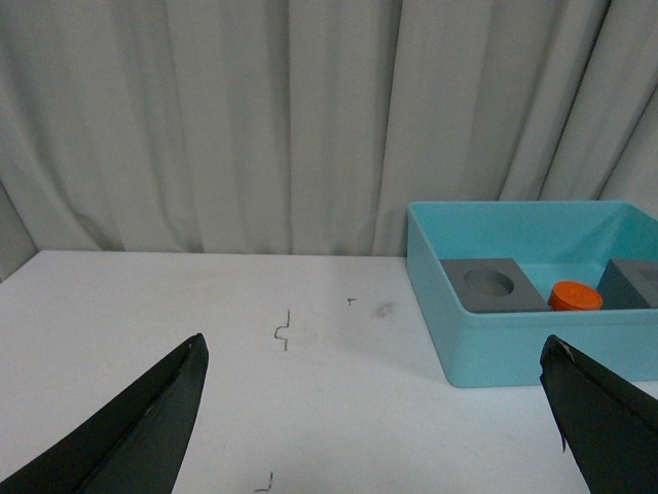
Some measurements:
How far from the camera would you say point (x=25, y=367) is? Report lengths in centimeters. 43.1 centimeters
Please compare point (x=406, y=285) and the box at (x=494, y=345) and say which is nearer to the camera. the box at (x=494, y=345)
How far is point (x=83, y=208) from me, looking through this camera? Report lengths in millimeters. 587 millimeters
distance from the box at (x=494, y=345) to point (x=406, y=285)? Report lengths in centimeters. 19.7 centimeters
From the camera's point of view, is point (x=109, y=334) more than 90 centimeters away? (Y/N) N
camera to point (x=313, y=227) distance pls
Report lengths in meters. 0.591 meters
